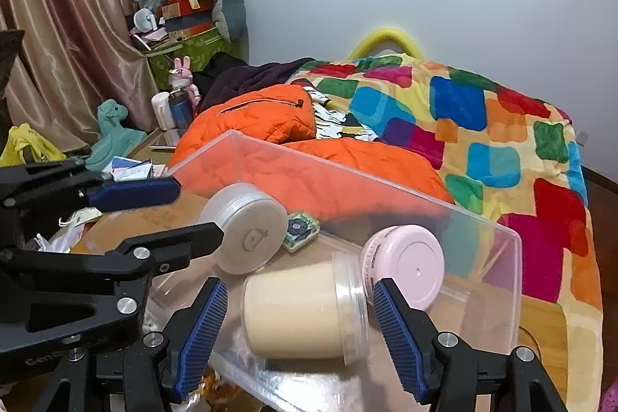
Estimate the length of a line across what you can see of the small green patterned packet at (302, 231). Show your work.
True size ≈ 3.2 cm
Endpoints: (298, 249), (307, 213)
Apparent size = √((307 − 298)² + (249 − 213)²) = 37 px
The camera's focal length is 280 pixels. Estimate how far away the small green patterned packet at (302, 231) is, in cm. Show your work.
Distance = focal length × true size ÷ apparent size = 280 × 3.2 ÷ 37 = 24.2 cm
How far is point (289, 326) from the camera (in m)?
0.140
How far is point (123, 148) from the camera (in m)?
1.470
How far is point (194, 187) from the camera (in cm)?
23.0
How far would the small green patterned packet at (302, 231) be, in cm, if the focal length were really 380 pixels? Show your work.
Distance = focal length × true size ÷ apparent size = 380 × 3.2 ÷ 37 = 32.9 cm
